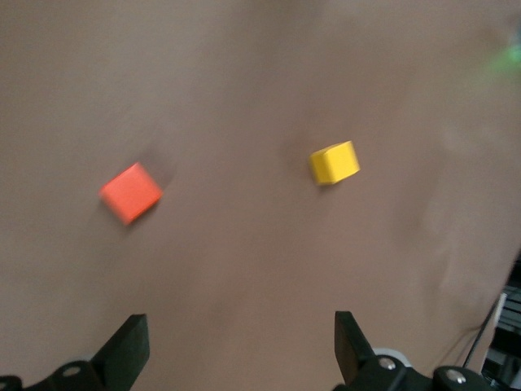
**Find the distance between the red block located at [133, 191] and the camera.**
37cm.

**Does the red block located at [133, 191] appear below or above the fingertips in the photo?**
Above.

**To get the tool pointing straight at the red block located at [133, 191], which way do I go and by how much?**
Left 14cm; up 5cm.

